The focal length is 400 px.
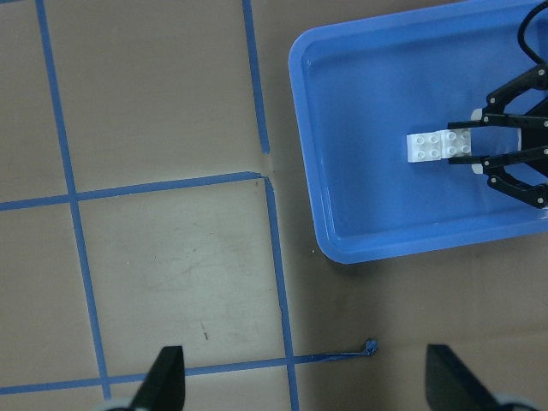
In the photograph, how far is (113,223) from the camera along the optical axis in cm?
48.7

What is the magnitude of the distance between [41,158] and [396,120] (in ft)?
1.408

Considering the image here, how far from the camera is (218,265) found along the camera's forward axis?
0.492 m

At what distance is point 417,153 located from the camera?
451mm

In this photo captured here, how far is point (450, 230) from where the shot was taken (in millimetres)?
464

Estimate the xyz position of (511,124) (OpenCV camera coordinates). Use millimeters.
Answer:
(228, -79, 386)

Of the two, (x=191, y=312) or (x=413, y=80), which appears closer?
(x=413, y=80)

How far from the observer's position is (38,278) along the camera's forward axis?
19.54 inches

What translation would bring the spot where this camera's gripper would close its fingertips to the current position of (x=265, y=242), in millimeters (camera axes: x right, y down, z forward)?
(-28, -12, 327)

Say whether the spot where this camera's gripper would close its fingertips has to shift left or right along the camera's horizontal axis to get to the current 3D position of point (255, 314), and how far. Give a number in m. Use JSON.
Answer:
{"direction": "left", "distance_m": 0.040}

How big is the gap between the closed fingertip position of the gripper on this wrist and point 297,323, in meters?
0.350

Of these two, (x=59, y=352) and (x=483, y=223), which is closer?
(x=483, y=223)

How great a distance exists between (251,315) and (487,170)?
0.319m

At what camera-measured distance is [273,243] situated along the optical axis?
1.599 feet

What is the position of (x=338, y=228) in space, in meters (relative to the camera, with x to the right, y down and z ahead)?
(0.074, 0.028, 0.484)

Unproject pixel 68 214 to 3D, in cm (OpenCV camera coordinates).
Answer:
(-25.7, 1.2, 48.7)

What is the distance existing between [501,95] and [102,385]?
0.579m

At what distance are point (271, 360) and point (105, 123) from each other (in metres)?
0.357

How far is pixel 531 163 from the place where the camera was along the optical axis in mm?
383

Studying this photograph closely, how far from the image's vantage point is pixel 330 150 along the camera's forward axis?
1.552 feet

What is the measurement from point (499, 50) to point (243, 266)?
15.57 inches

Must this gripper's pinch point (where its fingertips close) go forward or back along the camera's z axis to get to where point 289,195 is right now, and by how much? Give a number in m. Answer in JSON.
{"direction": "forward", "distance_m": 0.320}

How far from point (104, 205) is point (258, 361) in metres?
0.273

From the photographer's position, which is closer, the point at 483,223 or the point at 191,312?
the point at 483,223

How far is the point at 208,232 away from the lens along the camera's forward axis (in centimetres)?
48.7
